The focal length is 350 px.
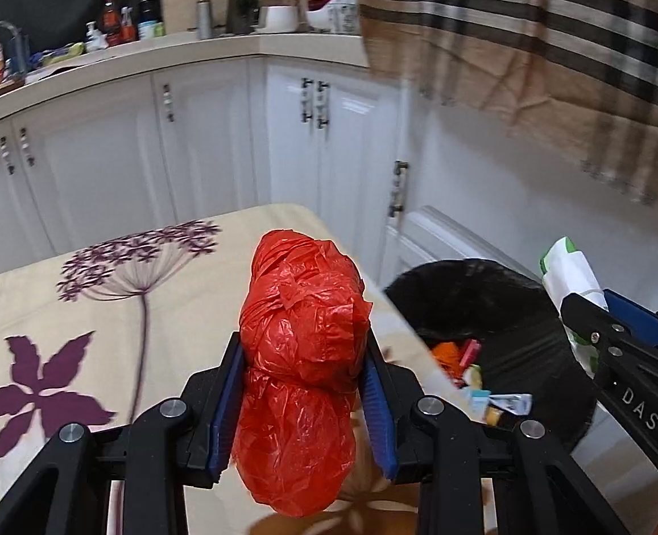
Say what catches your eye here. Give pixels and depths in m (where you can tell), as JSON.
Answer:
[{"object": "floral table", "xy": [12, 328], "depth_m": 0.209}, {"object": "cluttered counter", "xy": [12, 65]}, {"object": "bin", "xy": [541, 345], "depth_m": 0.368}, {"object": "knotted red plastic bag", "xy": [301, 362], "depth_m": 0.093}, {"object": "plaid cloth", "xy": [580, 15]}]

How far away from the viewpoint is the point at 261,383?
0.322 feet

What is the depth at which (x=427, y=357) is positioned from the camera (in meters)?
0.22

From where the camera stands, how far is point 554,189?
397 millimetres

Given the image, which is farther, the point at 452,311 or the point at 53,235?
the point at 53,235

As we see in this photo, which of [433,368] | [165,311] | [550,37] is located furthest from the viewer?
[550,37]

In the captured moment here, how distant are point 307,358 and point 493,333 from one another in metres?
0.42

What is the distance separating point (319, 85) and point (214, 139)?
43.5 centimetres

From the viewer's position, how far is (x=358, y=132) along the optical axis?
2.338ft

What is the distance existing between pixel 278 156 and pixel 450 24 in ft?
2.58

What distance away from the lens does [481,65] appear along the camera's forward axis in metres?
0.36

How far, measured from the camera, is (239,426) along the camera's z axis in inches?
3.86

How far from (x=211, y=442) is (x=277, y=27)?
4.196ft

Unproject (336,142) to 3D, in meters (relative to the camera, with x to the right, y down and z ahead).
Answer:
(0.022, -0.294, 0.788)

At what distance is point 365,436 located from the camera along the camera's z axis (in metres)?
0.18

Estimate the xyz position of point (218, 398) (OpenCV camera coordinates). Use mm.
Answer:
(-27, 33, 80)

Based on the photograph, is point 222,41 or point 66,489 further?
point 222,41

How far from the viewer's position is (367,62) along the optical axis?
0.46 metres
